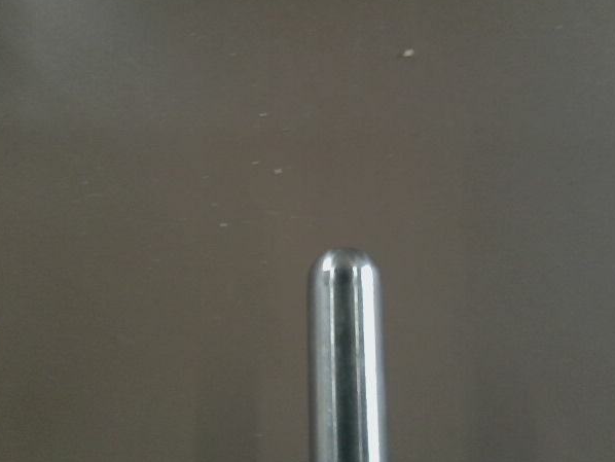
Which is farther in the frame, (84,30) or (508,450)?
(84,30)

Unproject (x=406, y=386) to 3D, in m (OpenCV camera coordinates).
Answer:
(0.050, 0.078, 0.239)

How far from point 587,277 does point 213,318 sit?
19.5 centimetres

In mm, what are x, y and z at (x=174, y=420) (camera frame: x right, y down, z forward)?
(-67, 96, 242)

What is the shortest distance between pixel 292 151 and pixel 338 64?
0.06m

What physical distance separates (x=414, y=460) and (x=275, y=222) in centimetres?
13.9

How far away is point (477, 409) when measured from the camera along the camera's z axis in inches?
9.25

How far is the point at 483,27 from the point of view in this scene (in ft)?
0.89

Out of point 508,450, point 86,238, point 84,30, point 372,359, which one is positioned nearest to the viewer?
point 372,359

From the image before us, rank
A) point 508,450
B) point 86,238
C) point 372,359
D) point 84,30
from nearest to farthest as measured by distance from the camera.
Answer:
point 372,359 < point 508,450 < point 86,238 < point 84,30

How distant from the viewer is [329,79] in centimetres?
27.0

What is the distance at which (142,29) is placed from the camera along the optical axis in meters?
0.28

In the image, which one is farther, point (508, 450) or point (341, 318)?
point (508, 450)

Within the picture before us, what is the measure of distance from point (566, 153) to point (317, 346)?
205mm

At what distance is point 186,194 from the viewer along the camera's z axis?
0.26 metres

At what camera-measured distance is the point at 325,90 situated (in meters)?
0.27

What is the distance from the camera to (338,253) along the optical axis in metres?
0.12

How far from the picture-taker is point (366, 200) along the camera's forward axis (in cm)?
25.5

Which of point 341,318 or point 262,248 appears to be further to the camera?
point 262,248

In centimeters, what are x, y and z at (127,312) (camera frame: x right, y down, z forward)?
(-9.5, 4.3, 25.3)

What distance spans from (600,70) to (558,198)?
0.258 feet

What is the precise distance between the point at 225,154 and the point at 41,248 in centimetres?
11.2

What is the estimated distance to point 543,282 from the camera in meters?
0.24
